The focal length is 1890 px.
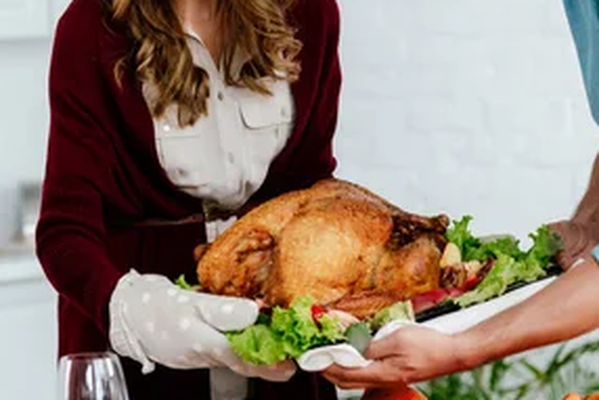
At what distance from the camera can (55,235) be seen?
9.88 ft

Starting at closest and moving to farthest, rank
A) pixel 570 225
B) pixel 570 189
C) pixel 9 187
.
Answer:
pixel 570 225 < pixel 570 189 < pixel 9 187

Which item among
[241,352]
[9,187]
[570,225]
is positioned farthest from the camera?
[9,187]

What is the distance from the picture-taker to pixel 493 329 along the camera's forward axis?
2.61m

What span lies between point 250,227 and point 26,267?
261cm

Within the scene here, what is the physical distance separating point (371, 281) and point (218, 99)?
53 centimetres

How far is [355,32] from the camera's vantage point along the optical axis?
5359mm

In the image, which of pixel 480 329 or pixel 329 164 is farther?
pixel 329 164

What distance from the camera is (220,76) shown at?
121 inches

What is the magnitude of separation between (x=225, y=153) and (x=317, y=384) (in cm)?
42

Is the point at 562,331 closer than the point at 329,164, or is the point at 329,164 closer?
the point at 562,331

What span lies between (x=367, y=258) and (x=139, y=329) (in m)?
0.36

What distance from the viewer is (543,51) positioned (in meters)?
4.99

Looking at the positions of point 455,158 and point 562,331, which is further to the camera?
point 455,158

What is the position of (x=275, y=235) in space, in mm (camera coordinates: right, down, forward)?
(-34, 51, 2693)

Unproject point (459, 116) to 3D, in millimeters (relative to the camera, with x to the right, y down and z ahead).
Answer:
(433, -227, 5161)

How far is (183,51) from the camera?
3030 mm

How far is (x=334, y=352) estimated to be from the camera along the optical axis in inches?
97.1

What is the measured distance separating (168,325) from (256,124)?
1.64ft

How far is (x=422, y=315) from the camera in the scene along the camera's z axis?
8.47 ft

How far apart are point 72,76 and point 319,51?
1.33ft

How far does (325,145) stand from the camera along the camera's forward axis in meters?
3.14

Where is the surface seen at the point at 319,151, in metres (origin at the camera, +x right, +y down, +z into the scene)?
(0.03, -0.08, 3.14)
